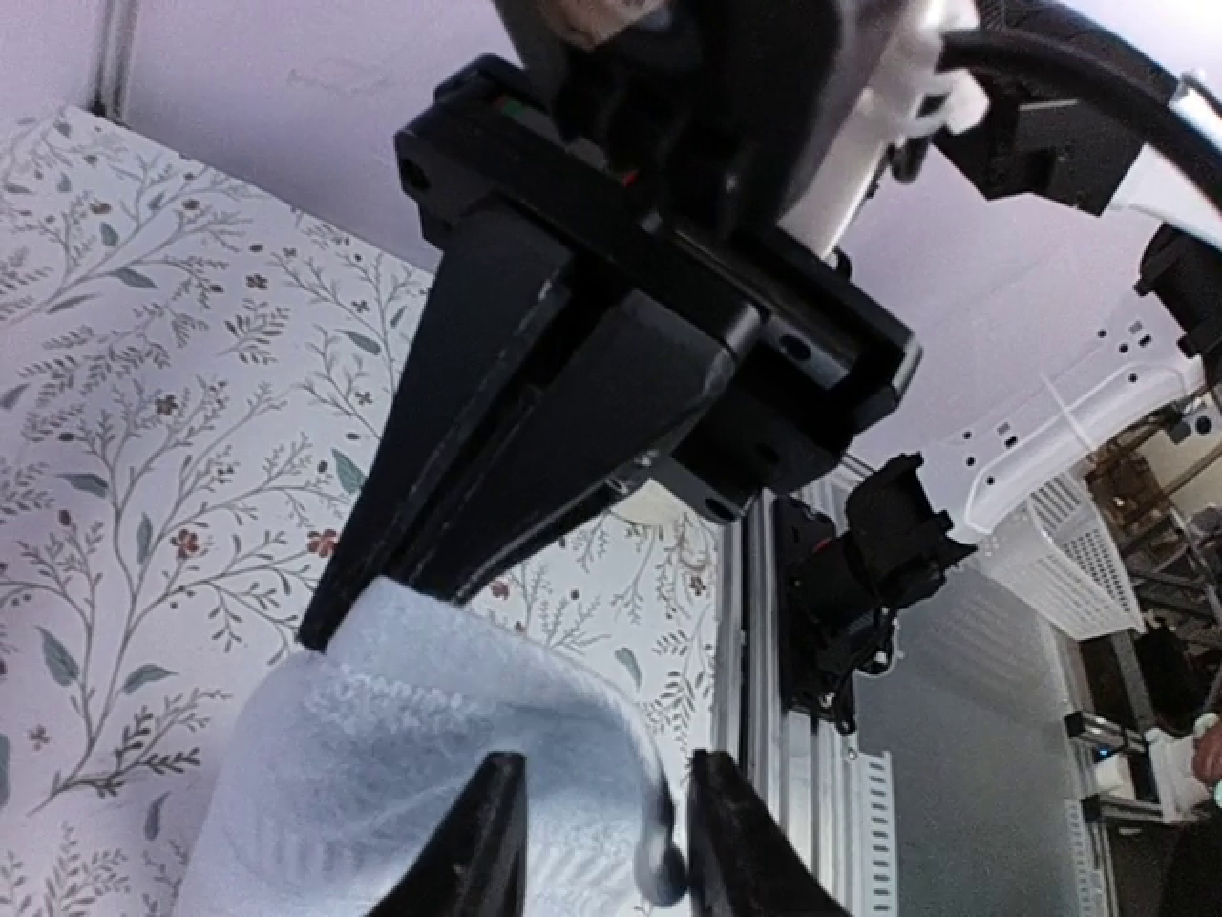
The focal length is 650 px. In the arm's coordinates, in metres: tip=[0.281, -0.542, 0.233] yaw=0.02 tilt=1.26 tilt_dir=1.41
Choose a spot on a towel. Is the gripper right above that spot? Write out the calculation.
Towel: pixel (363, 736)
Where the gripper would land: (587, 787)
Error right in the picture: about -0.035 m
Error up in the picture: about 0.006 m
Picture right, in the arm's axes = (cos(yaw), sin(yaw)) = (cos(0.02), sin(0.02)) = (1.000, 0.020)
Picture up, in the arm's axes = (-sin(yaw), cos(yaw)) = (-0.020, 1.000)
Move = error right * picture right + error up * picture up = -0.035 * (1.000, 0.020) + 0.006 * (-0.020, 1.000) = (-0.035, 0.005) m
New position = tip + move = (0.281, -0.542) + (-0.035, 0.005) = (0.246, -0.537) m
Distance to move = sqrt((-0.035)^2 + 0.005^2) = 0.035 m
Lined up (within 0.02 m)? 0.035 >= 0.02, so no
